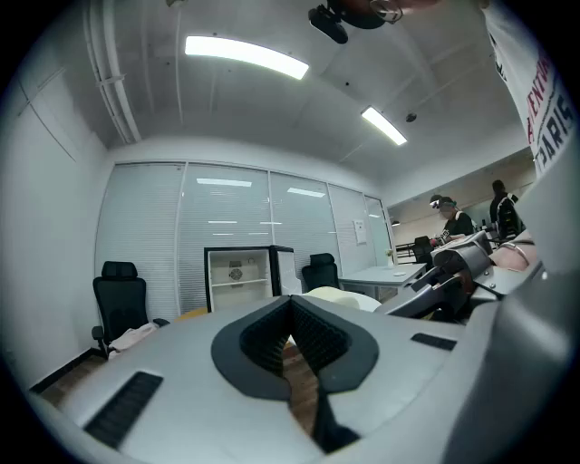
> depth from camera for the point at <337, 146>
2.84 m
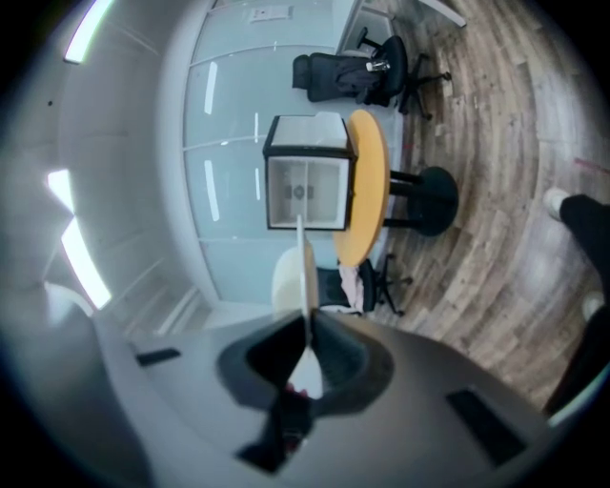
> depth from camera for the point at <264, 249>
1.62 m
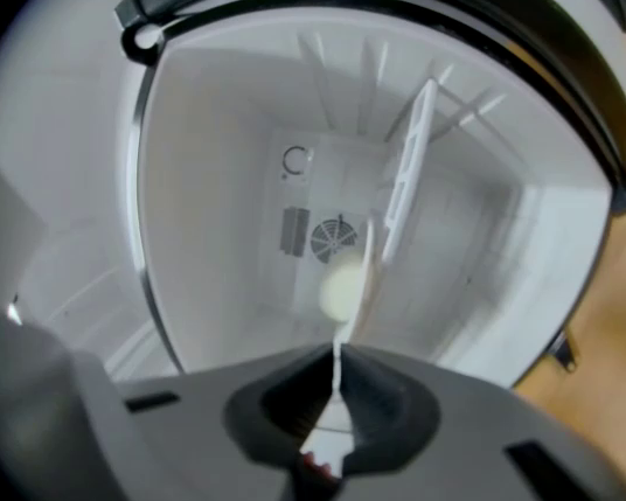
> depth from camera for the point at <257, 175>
0.25 m
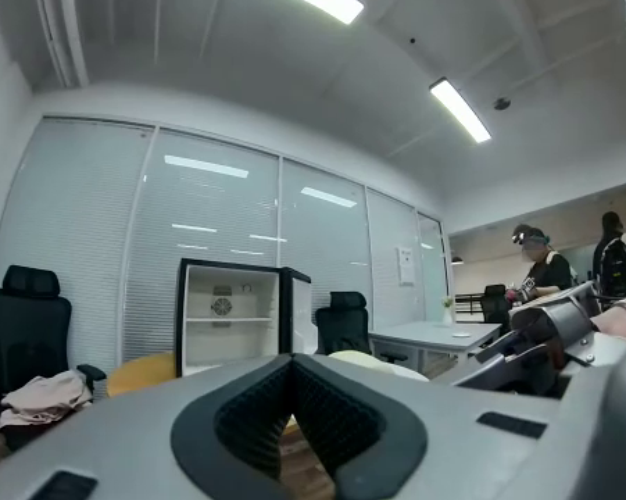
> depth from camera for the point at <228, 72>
1.70 m
